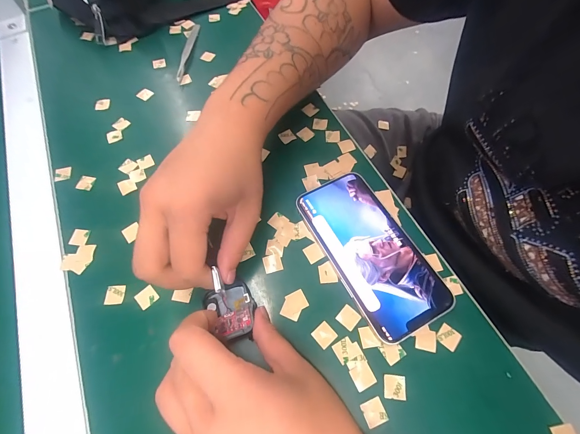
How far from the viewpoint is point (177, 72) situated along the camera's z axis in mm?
356

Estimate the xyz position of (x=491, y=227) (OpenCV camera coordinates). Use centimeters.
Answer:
(15.7, 0.8, 22.4)

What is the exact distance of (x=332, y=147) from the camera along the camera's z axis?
0.305 m

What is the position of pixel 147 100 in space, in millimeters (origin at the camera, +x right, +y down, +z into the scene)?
(-170, -140, 344)

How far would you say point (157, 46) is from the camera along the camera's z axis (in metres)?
0.386

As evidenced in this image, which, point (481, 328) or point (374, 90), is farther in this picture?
point (374, 90)

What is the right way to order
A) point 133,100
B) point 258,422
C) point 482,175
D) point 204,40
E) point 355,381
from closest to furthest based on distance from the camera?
point 258,422 < point 355,381 < point 482,175 < point 133,100 < point 204,40

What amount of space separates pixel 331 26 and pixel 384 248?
0.204 meters

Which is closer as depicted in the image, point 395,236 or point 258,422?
point 258,422

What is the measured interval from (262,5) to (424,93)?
32.95 inches

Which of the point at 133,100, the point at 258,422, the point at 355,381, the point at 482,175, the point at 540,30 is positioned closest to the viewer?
the point at 258,422

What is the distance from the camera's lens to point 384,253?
24.2 centimetres

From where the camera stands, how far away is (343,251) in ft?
0.800

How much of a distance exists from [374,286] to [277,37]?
8.78 inches

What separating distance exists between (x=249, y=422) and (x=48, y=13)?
0.594 metres

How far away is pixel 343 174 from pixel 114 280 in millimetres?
228

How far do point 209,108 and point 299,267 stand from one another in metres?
0.148

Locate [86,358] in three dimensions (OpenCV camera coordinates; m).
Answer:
(-0.155, 0.107, 0.218)

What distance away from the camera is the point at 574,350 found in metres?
0.184

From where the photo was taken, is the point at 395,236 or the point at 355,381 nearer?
the point at 355,381

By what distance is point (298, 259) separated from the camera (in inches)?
9.85

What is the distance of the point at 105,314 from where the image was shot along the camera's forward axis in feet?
0.760

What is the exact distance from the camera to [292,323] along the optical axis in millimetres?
227
